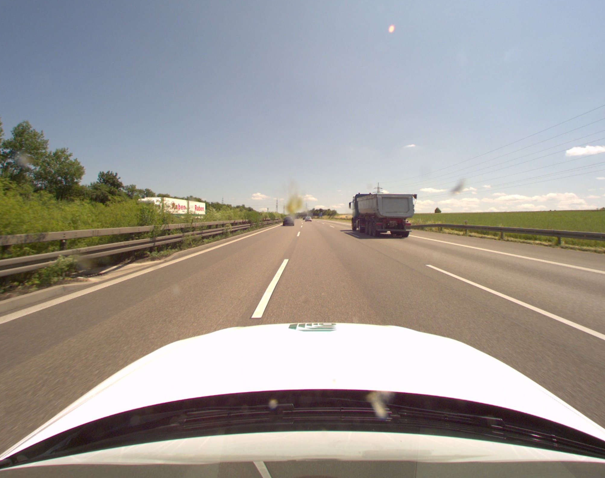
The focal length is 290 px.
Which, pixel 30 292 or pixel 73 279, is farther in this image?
pixel 73 279

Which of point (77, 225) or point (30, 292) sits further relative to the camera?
point (77, 225)

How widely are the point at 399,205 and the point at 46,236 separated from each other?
17074mm

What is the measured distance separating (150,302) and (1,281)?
320 cm

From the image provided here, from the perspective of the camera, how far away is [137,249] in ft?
33.4

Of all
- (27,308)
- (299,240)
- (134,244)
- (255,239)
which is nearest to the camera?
(27,308)

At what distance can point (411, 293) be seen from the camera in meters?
5.64

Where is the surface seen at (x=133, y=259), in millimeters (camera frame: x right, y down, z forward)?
(-5659, 658, 9981)

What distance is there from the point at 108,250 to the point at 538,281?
10914 millimetres

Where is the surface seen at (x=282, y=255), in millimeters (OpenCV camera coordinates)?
(-736, 604, 11357)

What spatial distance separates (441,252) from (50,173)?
156 feet

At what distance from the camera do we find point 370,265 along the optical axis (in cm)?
864

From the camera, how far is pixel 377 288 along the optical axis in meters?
5.98

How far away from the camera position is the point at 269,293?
5.93 m

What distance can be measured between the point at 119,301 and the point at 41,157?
41250 mm

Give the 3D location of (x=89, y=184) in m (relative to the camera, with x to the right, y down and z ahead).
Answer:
(-32.35, -8.25, 44.50)

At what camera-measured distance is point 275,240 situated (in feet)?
60.8

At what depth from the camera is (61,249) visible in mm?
7216

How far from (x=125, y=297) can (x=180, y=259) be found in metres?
5.15

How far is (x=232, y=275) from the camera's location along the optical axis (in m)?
7.69

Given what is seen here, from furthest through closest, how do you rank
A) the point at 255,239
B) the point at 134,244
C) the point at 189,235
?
the point at 255,239
the point at 189,235
the point at 134,244

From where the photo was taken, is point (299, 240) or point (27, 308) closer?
point (27, 308)

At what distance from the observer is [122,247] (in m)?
9.06
